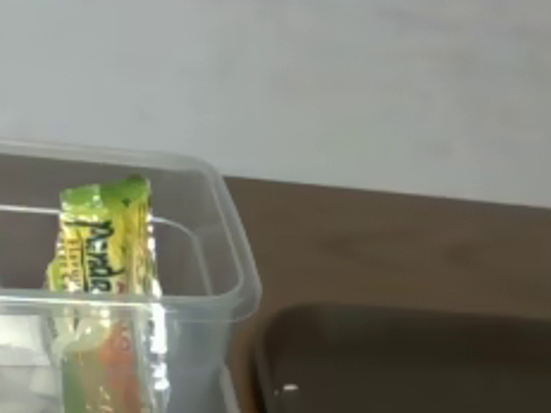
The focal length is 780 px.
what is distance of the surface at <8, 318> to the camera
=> roughly 10 in
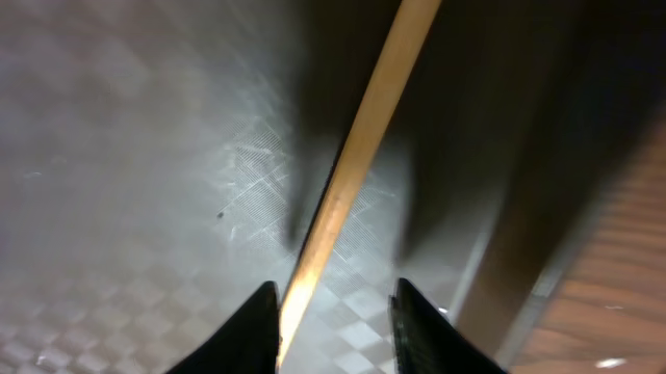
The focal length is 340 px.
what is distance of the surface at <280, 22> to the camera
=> roughly 3 in
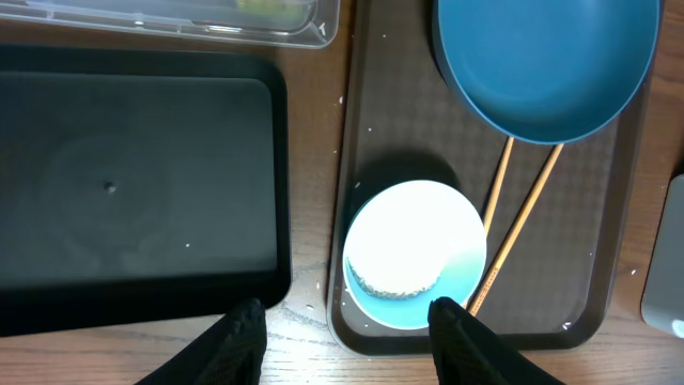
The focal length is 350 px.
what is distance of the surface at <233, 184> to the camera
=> roughly 11 in
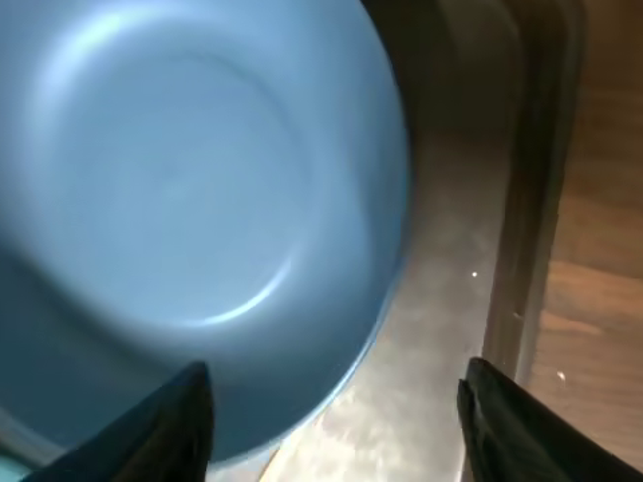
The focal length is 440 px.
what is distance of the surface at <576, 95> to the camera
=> roughly 6 in
